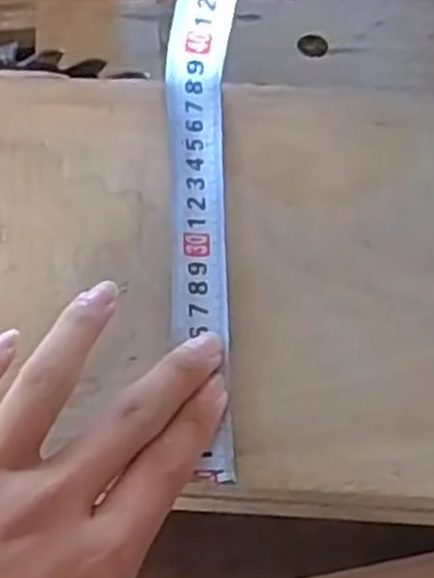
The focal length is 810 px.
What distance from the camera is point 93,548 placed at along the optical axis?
222 mm

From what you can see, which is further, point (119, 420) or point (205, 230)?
point (205, 230)

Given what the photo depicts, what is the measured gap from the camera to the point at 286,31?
20.05 inches

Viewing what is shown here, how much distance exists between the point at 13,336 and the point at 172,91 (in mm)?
142

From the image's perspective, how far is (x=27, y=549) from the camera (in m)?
0.21

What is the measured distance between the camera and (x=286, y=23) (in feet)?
1.69

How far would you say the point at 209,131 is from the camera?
358mm

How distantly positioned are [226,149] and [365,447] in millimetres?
140

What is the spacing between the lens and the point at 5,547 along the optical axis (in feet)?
0.69

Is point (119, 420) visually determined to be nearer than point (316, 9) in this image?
Yes

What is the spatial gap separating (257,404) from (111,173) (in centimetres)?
11.9

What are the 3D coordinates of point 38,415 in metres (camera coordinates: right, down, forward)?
(-0.055, 0.039, 0.245)

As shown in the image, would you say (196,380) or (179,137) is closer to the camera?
(196,380)

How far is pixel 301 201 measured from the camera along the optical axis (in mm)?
345

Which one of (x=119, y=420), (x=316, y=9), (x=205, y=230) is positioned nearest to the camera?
(x=119, y=420)

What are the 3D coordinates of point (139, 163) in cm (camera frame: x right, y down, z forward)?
(-3.3, -5.2, 34.8)

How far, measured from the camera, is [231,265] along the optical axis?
0.32 m

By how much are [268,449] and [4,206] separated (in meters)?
0.15

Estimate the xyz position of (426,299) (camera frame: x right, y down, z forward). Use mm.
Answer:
(81, 5, 325)

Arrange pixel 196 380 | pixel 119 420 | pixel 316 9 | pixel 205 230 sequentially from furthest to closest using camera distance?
1. pixel 316 9
2. pixel 205 230
3. pixel 196 380
4. pixel 119 420

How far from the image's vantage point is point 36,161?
34.7 cm

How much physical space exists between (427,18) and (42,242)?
1.003 ft

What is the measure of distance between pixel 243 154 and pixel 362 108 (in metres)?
0.06
